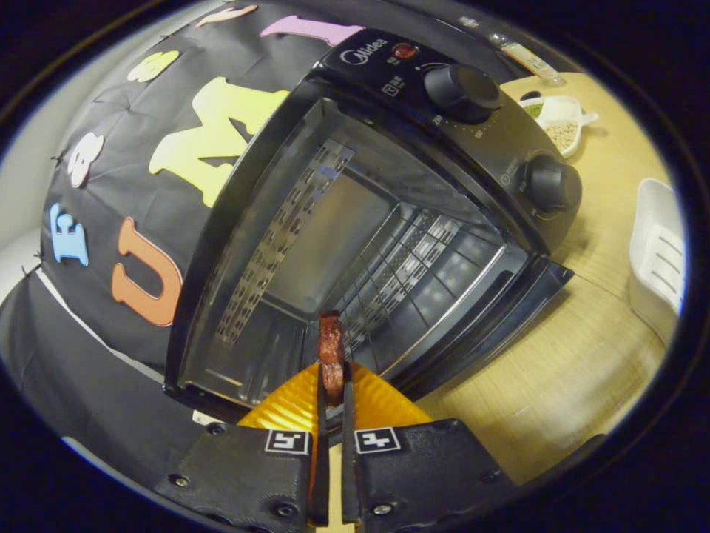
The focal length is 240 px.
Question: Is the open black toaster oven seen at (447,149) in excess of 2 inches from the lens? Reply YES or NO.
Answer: YES.

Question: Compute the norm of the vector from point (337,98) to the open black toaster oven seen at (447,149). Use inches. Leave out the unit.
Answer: 2.1

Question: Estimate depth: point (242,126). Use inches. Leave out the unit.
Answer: 14.9

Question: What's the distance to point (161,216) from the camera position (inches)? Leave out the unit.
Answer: 16.1

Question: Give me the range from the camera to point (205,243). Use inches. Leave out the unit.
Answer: 3.6

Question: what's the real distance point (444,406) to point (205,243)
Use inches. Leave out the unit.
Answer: 7.8

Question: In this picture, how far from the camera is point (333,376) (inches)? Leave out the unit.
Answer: 4.4

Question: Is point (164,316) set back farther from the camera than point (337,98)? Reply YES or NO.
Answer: YES.

